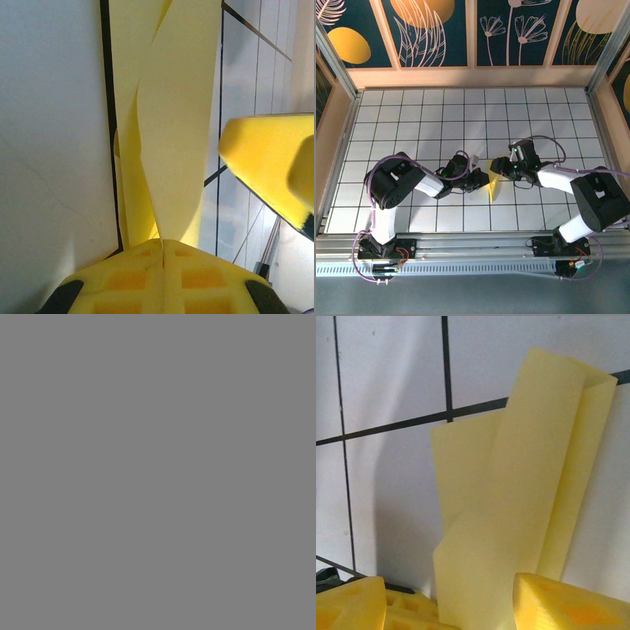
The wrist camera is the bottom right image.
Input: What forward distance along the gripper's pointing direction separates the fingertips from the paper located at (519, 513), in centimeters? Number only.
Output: 2.0
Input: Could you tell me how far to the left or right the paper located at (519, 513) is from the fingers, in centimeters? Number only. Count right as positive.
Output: 2.7
